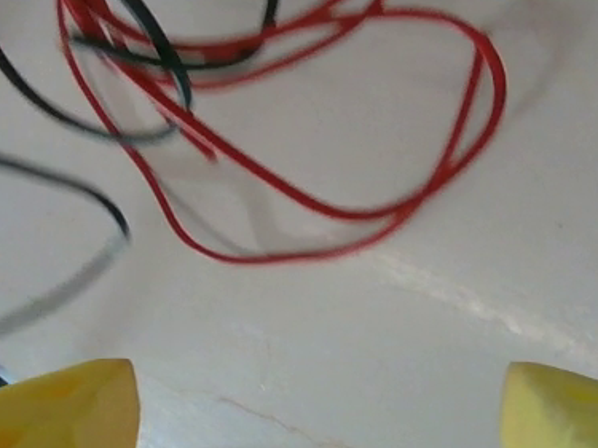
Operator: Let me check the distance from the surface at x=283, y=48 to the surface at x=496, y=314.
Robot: Around 0.108 m.
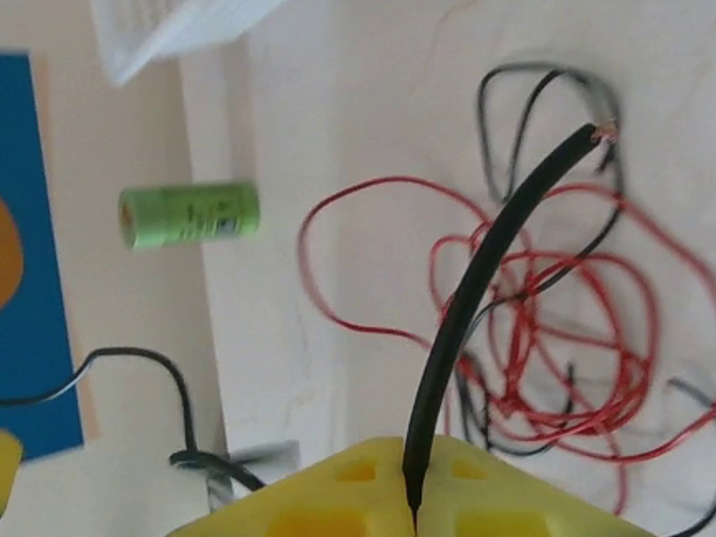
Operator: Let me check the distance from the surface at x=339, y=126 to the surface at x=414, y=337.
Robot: Around 0.159 m.
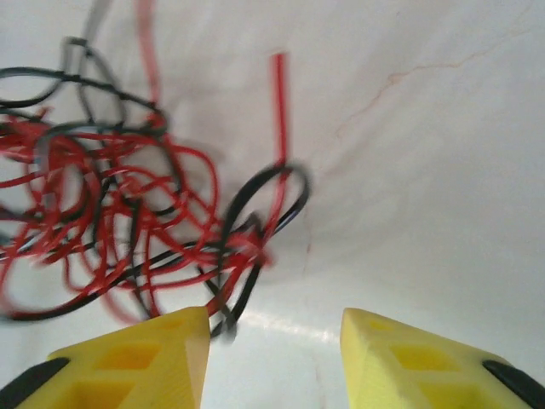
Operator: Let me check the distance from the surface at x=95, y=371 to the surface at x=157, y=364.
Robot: Around 0.011 m.
